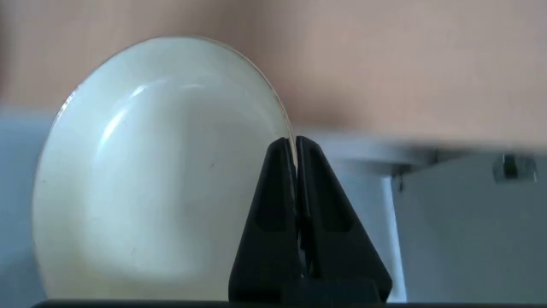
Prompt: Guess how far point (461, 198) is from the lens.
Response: ~15.8 inches

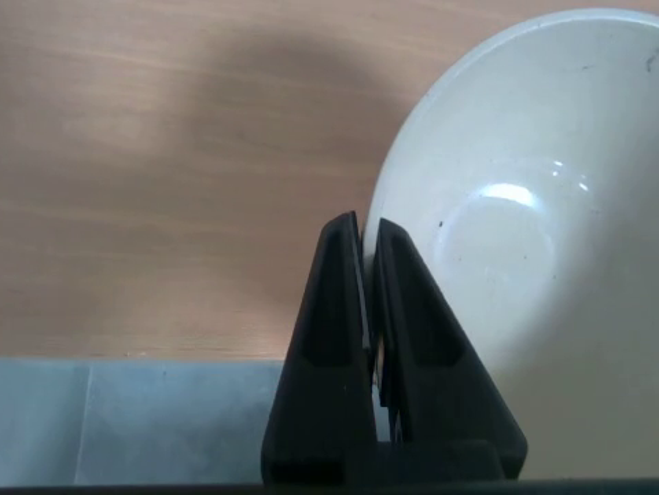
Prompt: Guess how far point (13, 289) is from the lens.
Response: ~8.3 inches

